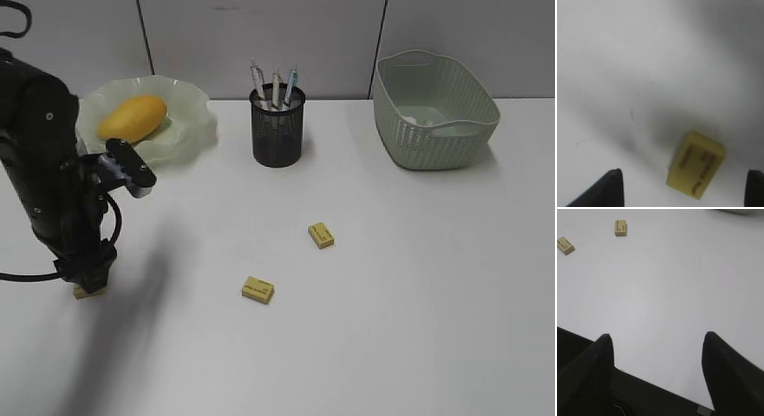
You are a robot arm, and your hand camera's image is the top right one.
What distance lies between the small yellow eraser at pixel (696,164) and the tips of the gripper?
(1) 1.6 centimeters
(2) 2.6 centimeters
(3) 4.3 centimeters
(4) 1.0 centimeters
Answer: 2
